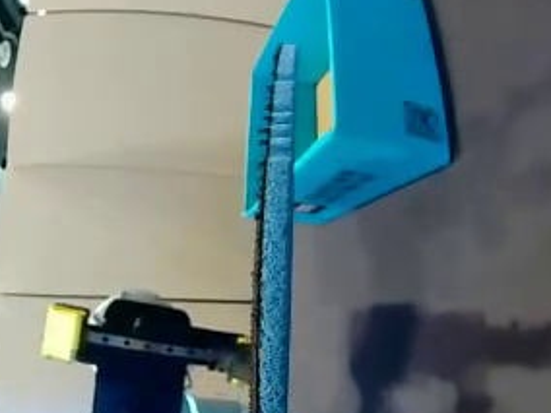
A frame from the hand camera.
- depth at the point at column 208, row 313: 1851 mm
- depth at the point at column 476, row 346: 338 mm
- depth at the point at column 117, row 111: 1890 mm
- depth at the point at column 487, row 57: 364 mm
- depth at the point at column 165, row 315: 281 mm
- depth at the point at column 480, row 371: 325 mm
